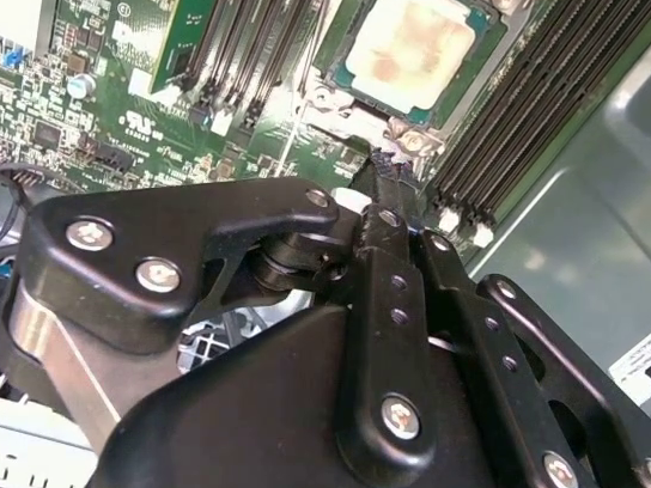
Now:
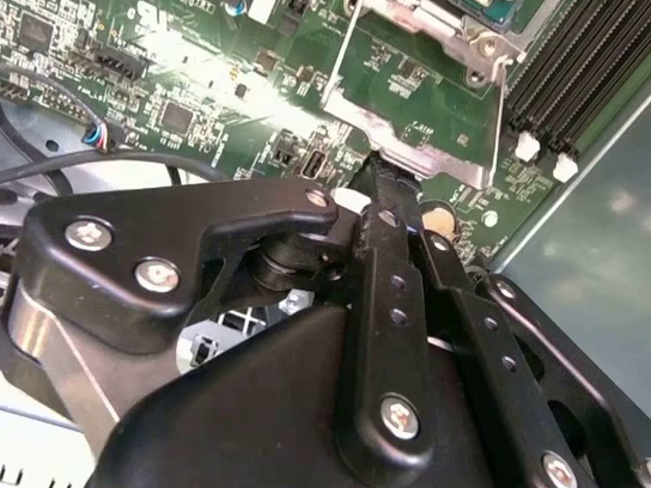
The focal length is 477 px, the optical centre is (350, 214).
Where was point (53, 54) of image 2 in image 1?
[61, 150]
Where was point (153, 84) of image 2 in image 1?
[142, 170]
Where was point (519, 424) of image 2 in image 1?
on the gripper
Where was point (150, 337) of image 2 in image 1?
on the gripper
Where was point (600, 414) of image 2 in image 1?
on the gripper
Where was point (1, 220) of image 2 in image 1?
hidden
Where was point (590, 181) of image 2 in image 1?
[509, 243]
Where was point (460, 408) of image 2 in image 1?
on the gripper
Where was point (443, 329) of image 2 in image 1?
on the gripper
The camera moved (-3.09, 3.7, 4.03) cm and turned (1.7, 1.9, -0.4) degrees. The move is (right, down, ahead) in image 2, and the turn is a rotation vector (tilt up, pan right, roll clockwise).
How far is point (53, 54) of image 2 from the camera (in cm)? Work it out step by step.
In image 1: (61, 150)
Lens distortion: small
With the camera's turn undone = (61, 150) rotated by (-1.7, -1.9, 0.4) degrees = (40, 161)
Parallax in y = 161 - 54 = 107 px
Pixels from centre = 161 - 214 = -53 px
Depth = (focal length * move down - pixels from centre * move ahead) / parallax = (477 * 3.7 - (-53) * 4.03) / 107 = (1764.9 - (-213.59)) / 107 = 1978.49 / 107 = 18.5 cm
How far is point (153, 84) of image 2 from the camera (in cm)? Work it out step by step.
In image 1: (142, 170)
Lens distortion: small
With the camera's turn undone = (142, 170) rotated by (-1.7, -1.9, 0.4) degrees = (124, 182)
Parallax in y = 182 - 84 = 98 px
Pixels from centre = 182 - 214 = -32 px
Depth = (focal length * move down - pixels from centre * move ahead) / parallax = (477 * 3.7 - (-32) * 4.03) / 98 = (1764.9 - (-128.96)) / 98 = 1893.86 / 98 = 19.3 cm
